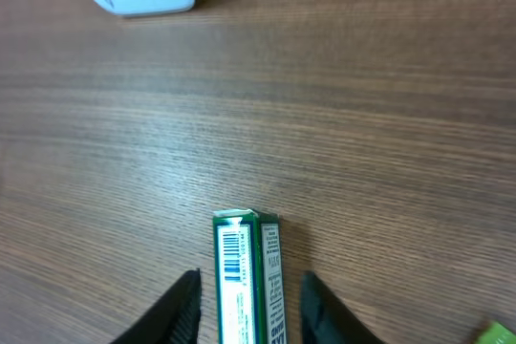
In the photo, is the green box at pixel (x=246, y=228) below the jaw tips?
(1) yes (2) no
(2) no
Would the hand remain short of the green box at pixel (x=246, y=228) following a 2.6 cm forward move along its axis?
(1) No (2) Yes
(2) Yes
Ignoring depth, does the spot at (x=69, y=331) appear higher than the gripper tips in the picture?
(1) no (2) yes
(1) no
